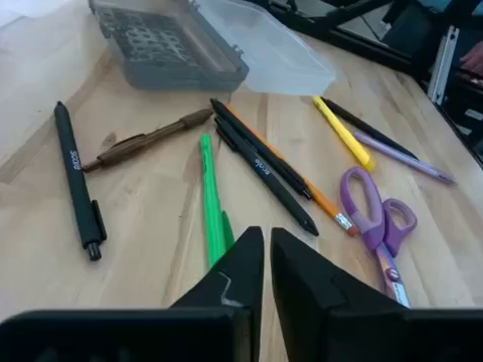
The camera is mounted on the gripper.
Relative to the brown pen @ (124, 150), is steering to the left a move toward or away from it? toward
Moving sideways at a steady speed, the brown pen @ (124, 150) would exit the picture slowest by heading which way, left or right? right
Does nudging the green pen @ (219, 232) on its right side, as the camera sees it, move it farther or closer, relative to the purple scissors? farther
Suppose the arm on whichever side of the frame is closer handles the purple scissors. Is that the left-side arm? no
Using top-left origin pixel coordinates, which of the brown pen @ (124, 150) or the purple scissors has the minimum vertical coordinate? the brown pen
